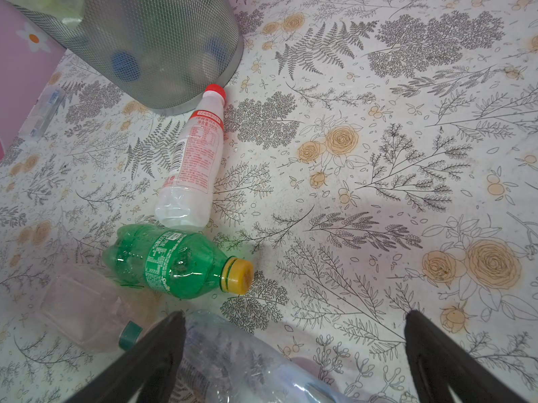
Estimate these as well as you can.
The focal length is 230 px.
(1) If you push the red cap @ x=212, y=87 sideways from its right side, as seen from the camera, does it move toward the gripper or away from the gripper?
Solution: away from the gripper
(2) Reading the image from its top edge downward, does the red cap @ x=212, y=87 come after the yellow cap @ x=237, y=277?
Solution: no
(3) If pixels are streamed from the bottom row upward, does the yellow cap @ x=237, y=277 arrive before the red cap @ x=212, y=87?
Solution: yes
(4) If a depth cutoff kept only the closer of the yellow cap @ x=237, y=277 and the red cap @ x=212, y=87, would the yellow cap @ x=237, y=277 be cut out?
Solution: no
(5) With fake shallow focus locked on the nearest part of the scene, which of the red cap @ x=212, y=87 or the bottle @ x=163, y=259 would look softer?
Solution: the red cap
